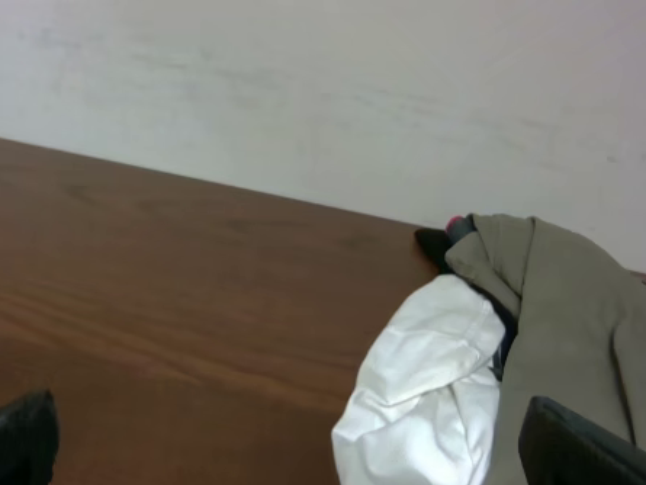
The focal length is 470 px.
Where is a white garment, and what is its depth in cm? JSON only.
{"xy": [414, 427], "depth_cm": 29.2}
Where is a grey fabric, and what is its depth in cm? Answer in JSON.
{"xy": [610, 353], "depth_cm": 34.9}
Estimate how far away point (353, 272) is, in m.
0.485
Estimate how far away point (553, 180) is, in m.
0.556
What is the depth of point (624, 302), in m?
0.411
